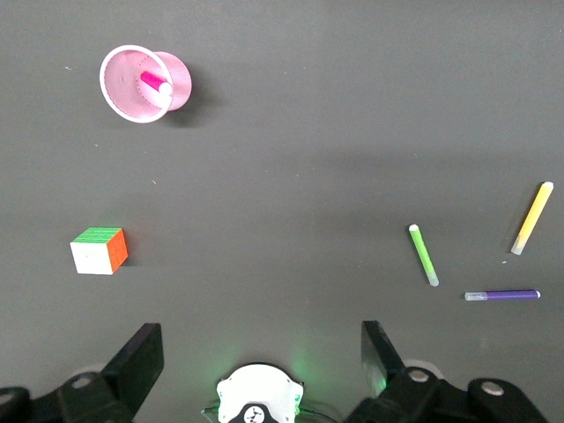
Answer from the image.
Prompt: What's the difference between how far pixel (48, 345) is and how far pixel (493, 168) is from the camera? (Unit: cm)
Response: Approx. 18.0 cm

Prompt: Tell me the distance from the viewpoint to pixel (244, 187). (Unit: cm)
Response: Approx. 56.2 cm

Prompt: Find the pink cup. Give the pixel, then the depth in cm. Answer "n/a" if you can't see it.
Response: (168, 102), 42.5 cm

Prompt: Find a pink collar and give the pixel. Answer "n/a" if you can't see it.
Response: n/a

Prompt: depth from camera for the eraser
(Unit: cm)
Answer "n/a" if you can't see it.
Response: n/a

